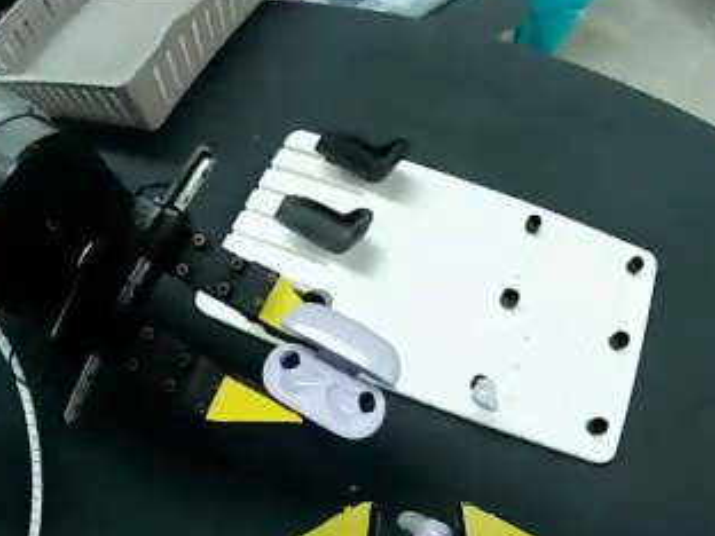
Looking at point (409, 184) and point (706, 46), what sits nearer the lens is point (409, 184).
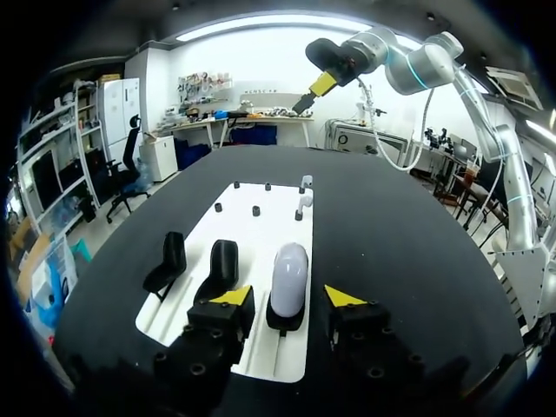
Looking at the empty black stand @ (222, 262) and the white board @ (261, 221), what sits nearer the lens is the empty black stand.
